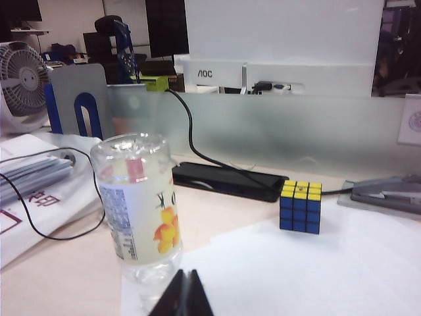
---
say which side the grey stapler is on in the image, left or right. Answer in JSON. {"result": "right"}
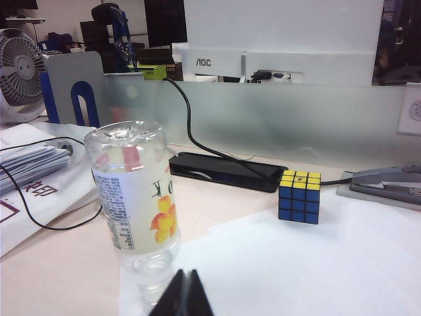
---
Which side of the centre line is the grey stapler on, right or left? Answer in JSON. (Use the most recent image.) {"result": "right"}
